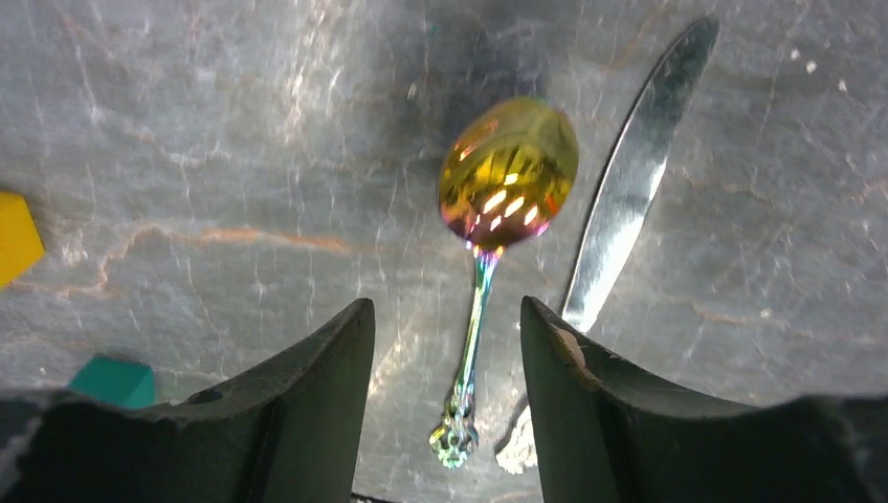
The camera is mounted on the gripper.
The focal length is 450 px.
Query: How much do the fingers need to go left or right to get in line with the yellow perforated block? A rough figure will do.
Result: 15 centimetres to the left.
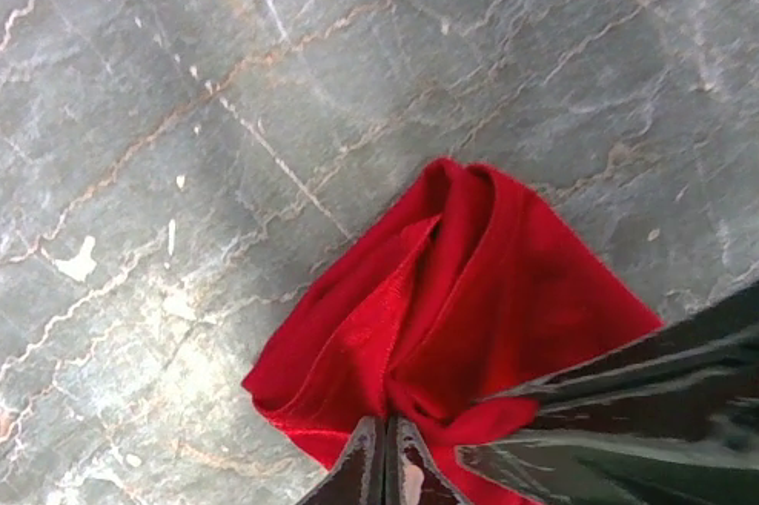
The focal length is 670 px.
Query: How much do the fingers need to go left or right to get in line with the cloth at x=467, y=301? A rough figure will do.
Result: 2 centimetres to the right.
